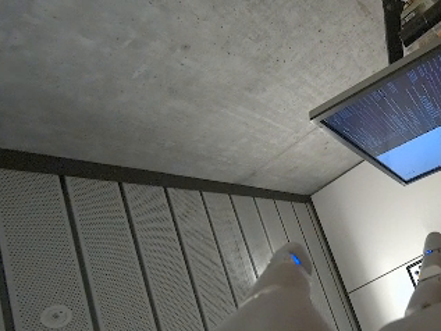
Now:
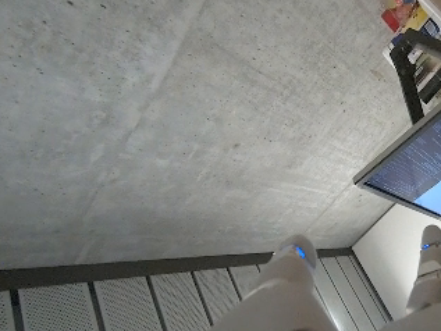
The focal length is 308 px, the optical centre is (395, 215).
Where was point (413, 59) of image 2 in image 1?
out of view
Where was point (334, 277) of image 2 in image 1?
[286, 223]
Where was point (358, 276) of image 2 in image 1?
[312, 227]
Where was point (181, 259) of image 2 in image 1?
[107, 165]
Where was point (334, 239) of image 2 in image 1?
[292, 184]
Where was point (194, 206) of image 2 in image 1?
[127, 107]
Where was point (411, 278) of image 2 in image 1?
[365, 239]
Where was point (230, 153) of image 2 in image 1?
[177, 54]
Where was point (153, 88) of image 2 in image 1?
out of view
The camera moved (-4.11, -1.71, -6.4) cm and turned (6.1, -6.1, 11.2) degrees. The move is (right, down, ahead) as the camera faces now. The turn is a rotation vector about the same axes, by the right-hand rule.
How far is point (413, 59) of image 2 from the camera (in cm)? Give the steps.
Match in image 1: out of view, so can't triangulate
Depth ≈ 111.7 cm
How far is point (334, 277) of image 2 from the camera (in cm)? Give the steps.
Match in image 1: (286, 223)
Lens distortion: small, but non-square pixels can throw off triangulation
Depth ≈ 238.2 cm
